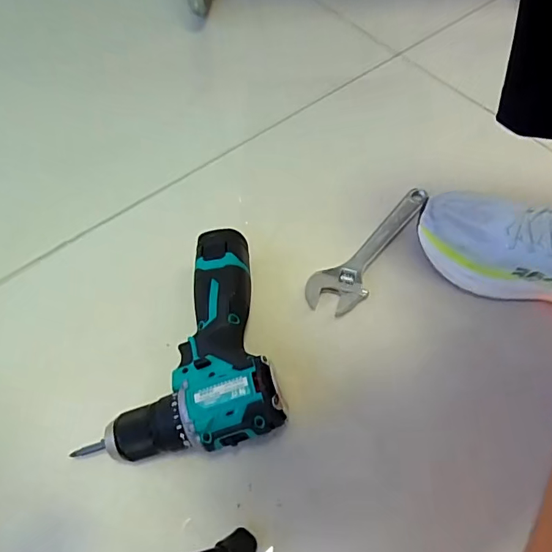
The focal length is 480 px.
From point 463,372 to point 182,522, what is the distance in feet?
0.92

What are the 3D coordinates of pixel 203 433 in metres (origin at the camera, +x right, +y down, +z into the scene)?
(-0.057, 0.125, 0.377)

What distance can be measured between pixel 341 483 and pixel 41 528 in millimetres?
247

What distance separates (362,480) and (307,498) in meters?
0.05

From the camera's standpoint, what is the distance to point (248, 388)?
1.243 feet

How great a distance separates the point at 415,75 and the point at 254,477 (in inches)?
23.95

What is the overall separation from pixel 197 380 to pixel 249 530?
128 millimetres

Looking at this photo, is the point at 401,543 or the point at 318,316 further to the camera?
the point at 318,316

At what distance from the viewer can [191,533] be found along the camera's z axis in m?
0.38

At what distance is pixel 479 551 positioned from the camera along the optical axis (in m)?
0.37

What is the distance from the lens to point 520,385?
425 millimetres

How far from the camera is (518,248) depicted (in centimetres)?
43.8

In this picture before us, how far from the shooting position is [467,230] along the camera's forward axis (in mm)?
466

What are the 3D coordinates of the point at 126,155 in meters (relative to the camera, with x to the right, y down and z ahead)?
(-0.331, -0.268, 1.057)

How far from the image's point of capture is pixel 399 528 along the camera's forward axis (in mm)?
386

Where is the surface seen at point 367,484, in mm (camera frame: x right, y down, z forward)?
(78, 177, 404)

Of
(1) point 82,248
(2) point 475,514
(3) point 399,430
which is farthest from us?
(1) point 82,248

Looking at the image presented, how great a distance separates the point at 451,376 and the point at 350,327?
104 mm

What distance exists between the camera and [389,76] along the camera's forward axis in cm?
71.2

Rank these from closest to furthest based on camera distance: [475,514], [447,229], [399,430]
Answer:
[475,514] < [399,430] < [447,229]

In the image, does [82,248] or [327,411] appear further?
[82,248]

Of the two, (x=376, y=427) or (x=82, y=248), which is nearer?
(x=376, y=427)

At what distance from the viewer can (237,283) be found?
17.92 inches
